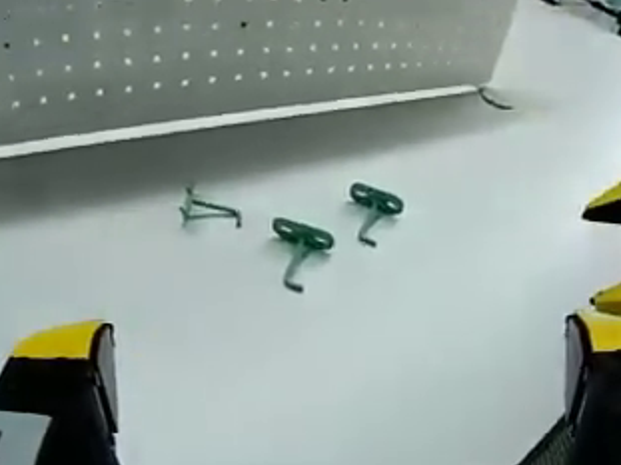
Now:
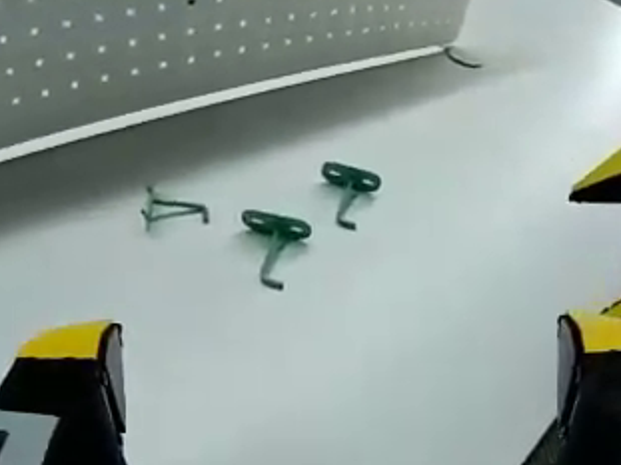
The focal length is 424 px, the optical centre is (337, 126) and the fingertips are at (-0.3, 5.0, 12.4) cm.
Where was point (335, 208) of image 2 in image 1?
[359, 226]
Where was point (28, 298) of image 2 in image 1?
[63, 276]
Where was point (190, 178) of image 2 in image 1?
[228, 184]
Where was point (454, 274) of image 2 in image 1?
[464, 296]
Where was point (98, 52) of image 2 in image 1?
[153, 61]
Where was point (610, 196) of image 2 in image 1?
[620, 218]
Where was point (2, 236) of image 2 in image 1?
[45, 217]
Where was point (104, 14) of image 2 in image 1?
[162, 27]
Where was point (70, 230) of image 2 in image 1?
[111, 219]
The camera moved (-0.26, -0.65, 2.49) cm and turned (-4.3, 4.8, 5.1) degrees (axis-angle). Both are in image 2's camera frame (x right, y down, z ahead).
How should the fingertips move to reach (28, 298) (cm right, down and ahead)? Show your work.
In image 1: (63, 276)
Lens distortion: too large to triangulate
Depth ≈ 18.5 cm
Right of the camera ≈ -18.1 cm
Down from the camera ≈ 10.1 cm
Offset = (right, down, depth) - fingertips = (-18.1, 10.1, 18.5) - (-0.3, 5.0, 12.4) = (-17.8, 5.1, 6.1) cm
Is that point where the fingertips would close? no
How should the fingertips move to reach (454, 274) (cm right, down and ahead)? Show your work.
In image 1: (464, 296)
Lens distortion: too large to triangulate
Depth ≈ 26.1 cm
Right of the camera ≈ 7.7 cm
Down from the camera ≈ 9.8 cm
Offset = (right, down, depth) - fingertips = (7.7, 9.8, 26.1) - (-0.3, 5.0, 12.4) = (8.0, 4.8, 13.7) cm
Is that point where the fingertips would close? no
